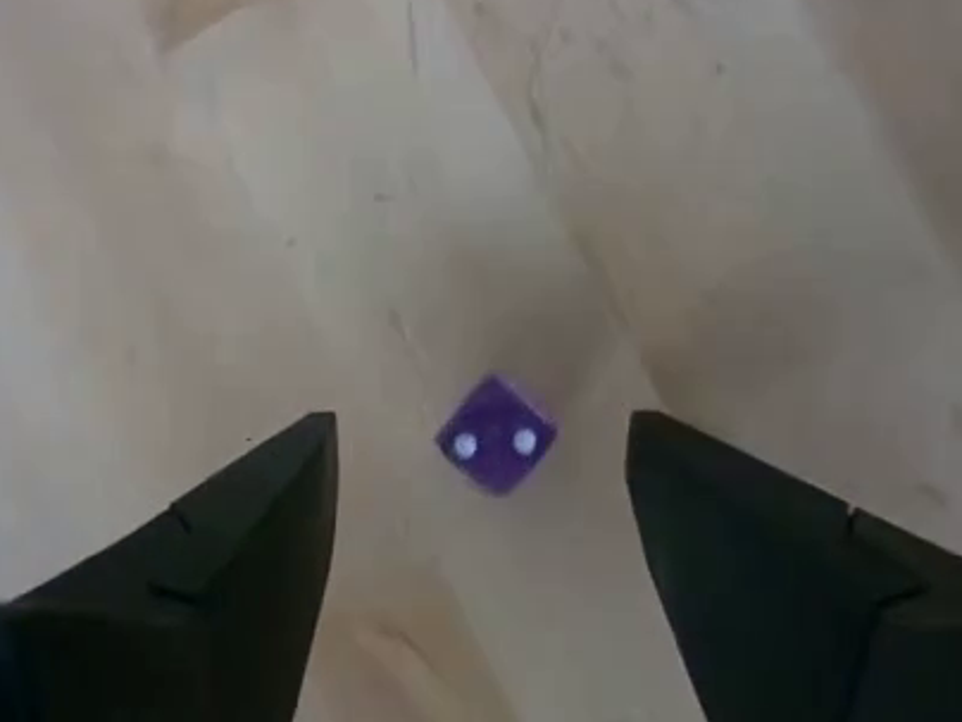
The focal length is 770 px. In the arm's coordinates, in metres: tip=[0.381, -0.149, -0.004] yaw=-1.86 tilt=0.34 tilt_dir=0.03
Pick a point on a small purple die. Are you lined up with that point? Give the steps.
Small purple die: pixel (498, 432)
Going straight down, the gripper lands at: (490, 440)
Gap right in the picture ≈ 0.001 m
Gap up in the picture ≈ 0.002 m
Picture right, in the arm's axes = (cos(yaw), sin(yaw)) = (cos(-1.86), sin(-1.86)) = (-0.285, -0.958)
Picture up, in the arm's axes = (-sin(yaw), cos(yaw)) = (0.958, -0.285)
Move = gap right * picture right + gap up * picture up = 0.001 * (-0.285, -0.958) + 0.002 * (0.958, -0.285) = (0.002, -0.002) m
New position = tip + move = (0.381, -0.149) + (0.002, -0.002) = (0.383, -0.151) m
Length of the move = sqrt(0.002^2 + (-0.002)^2) = 0.003 m
Lined up (within 0.02 m)? 0.003 < 0.02, so yes
